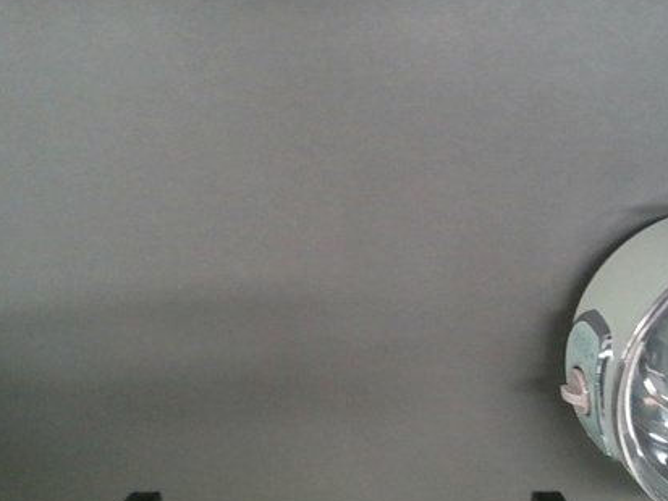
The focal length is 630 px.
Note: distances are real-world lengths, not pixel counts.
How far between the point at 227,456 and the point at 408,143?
1.167ft

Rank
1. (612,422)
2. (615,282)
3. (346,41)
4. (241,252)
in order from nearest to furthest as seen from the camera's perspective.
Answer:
(612,422), (615,282), (346,41), (241,252)

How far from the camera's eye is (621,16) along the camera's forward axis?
510mm

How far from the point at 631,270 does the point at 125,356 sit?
465mm

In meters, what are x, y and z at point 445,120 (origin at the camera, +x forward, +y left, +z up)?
(0.539, -0.096, 0.111)

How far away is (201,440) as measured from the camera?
0.624 metres

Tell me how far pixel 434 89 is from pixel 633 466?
34.3cm

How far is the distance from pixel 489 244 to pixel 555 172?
3.35 inches

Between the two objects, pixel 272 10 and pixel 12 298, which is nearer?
pixel 272 10

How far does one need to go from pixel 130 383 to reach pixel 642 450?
1.529 feet

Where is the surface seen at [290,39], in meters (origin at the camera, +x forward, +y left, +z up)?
(0.537, 0.035, 0.175)

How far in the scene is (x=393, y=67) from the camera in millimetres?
534

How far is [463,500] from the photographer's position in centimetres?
61.5

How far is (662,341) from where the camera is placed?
530 millimetres

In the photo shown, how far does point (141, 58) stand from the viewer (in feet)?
1.809

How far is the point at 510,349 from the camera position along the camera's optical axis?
57.8 cm

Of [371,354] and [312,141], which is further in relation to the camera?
[371,354]

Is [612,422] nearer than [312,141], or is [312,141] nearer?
[612,422]

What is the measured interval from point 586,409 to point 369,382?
0.202m

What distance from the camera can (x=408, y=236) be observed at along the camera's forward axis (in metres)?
0.563

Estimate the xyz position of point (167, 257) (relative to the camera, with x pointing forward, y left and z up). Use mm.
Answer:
(586, 152, -7)

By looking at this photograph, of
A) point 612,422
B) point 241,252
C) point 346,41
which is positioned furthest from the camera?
point 241,252

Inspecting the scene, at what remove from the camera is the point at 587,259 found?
1.816 ft
